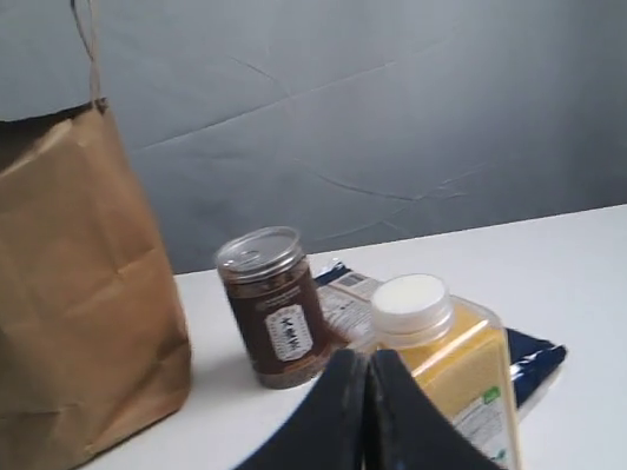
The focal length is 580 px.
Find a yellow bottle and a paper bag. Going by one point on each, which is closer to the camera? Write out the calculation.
Yellow bottle: pixel (450, 342), depth ≈ 28.3 cm
Paper bag: pixel (87, 352), depth ≈ 44.8 cm
Comparison: 28.3 < 44.8
Closer: yellow bottle
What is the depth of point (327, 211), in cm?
89.9
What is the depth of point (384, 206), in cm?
88.5
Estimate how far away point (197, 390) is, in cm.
52.9
